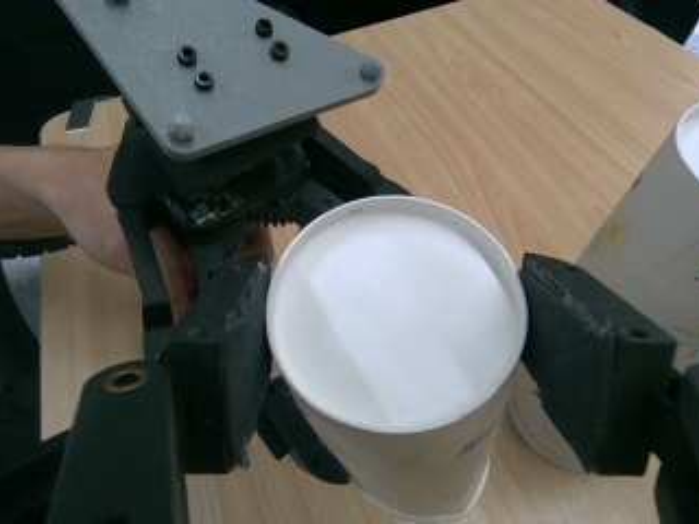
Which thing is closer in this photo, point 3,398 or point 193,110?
point 193,110

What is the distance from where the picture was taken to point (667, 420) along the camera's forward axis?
67 millimetres

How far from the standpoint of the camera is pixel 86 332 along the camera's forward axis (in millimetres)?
313

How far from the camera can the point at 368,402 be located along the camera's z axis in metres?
0.080

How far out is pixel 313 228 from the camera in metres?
0.100

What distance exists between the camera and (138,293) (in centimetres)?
32.9

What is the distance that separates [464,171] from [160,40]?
0.949 feet

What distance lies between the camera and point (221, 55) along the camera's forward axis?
0.125m

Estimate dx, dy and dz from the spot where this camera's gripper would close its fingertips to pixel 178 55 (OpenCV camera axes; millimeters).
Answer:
(-53, -59, 8)

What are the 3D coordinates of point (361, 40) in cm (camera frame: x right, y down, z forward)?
(1.3, -23.7, 50.6)

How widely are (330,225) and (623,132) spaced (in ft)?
1.238

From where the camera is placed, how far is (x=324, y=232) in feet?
0.335

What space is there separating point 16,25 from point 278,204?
106.7 centimetres

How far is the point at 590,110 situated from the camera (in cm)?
40.6

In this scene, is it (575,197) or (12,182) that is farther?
(575,197)

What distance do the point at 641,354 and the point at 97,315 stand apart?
0.332 meters

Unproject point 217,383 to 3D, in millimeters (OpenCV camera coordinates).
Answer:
(-19, 18, 70)

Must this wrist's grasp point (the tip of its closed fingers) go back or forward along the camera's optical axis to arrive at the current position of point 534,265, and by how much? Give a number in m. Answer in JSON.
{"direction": "back", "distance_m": 0.017}

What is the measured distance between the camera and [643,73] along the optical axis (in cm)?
43.1

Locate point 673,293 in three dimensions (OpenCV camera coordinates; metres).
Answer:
(0.092, 0.009, 0.133)

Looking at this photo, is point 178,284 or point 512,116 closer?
point 178,284

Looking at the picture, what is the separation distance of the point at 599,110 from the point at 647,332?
40.2 cm

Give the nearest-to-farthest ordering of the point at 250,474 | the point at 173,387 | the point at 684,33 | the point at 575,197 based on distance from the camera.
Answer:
1. the point at 173,387
2. the point at 250,474
3. the point at 575,197
4. the point at 684,33

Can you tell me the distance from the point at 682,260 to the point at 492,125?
301 mm

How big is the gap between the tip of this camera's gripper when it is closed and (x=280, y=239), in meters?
0.237

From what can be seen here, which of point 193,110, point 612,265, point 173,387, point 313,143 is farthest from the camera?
point 313,143

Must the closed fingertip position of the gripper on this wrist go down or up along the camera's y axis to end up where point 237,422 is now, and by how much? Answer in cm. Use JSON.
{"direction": "down", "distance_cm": 1.9}
